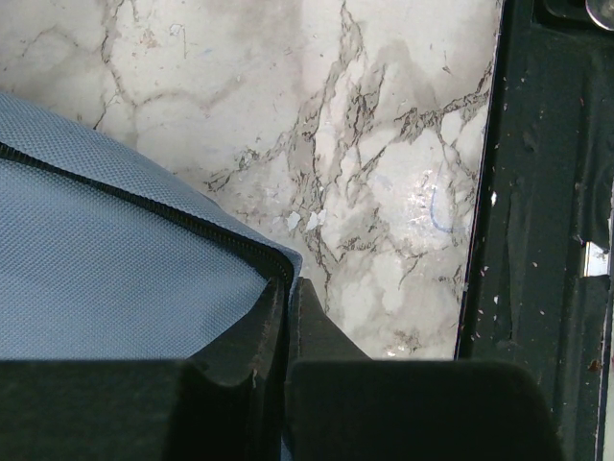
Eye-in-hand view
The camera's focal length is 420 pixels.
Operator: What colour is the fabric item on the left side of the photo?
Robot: Greyish blue
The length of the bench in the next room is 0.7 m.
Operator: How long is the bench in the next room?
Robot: The bench in the next room is 0.7 m long.
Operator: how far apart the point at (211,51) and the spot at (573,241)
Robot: Straight line: 201 millimeters.
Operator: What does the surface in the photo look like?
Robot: It is a pale, marble-patterned surface with grey and brown veins.
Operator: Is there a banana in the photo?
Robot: No, there is no banana in the photo.
